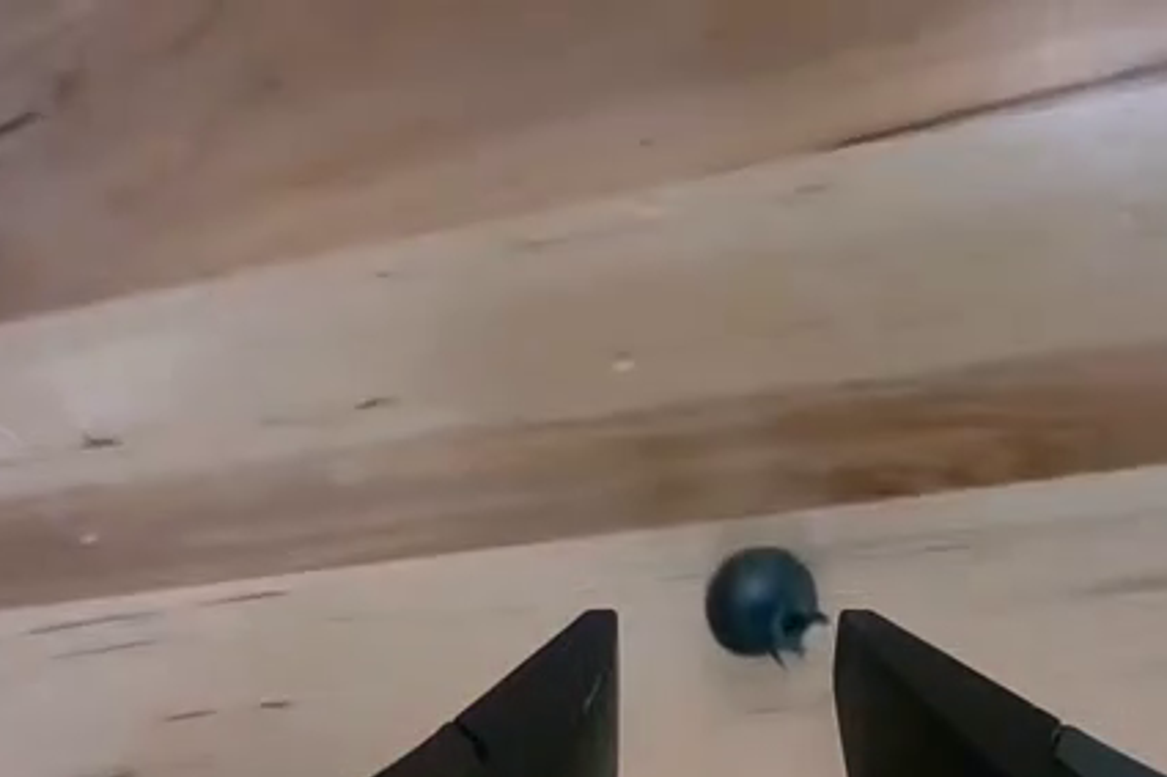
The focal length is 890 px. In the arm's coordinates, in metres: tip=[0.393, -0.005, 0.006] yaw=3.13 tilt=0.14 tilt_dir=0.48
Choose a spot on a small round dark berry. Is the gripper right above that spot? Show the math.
Small round dark berry: pixel (761, 599)
Where the gripper would land: (747, 605)
Offset right in the image ~ 0.002 m
Offset up in the image ~ 0.001 m
Image right, in the arm's axes = (cos(yaw), sin(yaw)) = (cos(3.13), sin(3.13)) = (-1.000, 0.012)
Image up, in the arm's axes = (-sin(yaw), cos(yaw)) = (-0.012, -1.000)
Move = offset right * image right + offset up * image up = 0.002 * (-1.000, 0.012) + 0.001 * (-0.012, -1.000) = (-0.002, -0.001) m
Target = tip + move = (0.393, -0.005) + (-0.002, -0.001) = (0.391, -0.006) m
Distance to move = sqrt((-0.002)**2 + (-0.001)**2) = 0.002 m
Lined up (within 0.02 m)? 0.002 < 0.02, so yes
